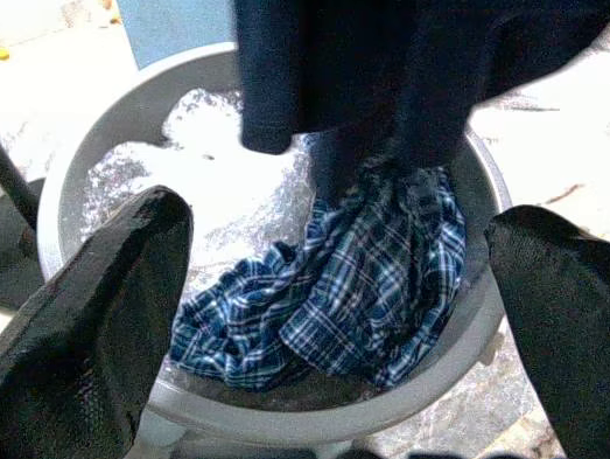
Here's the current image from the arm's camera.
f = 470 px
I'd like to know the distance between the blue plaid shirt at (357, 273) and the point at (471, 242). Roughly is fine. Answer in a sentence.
The 3D distance between the blue plaid shirt at (357, 273) and the point at (471, 242) comes to 4 in.

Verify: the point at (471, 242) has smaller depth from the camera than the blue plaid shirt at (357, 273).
no

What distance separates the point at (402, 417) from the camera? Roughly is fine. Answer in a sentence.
The camera is separated from the point at (402, 417) by 11 in.

